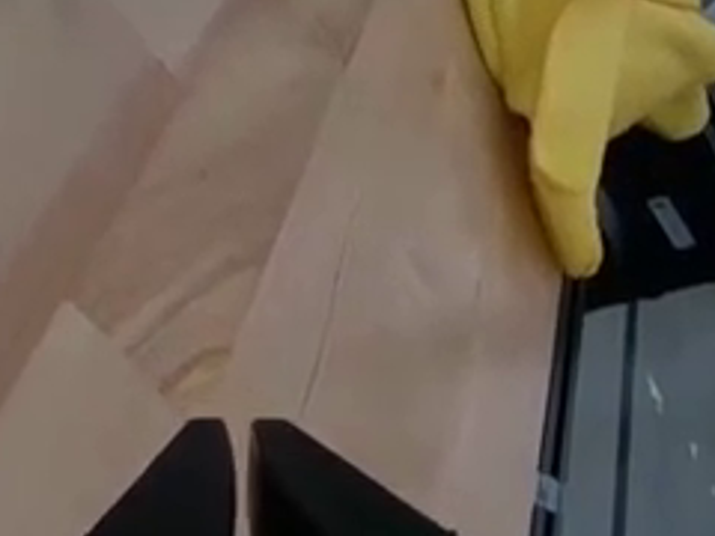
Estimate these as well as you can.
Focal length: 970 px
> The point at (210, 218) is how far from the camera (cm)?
25.2
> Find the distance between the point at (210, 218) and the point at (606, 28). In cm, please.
24.0
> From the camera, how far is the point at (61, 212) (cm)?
20.8
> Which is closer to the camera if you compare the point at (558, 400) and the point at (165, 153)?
point at (165, 153)
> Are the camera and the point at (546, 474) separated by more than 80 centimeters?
No
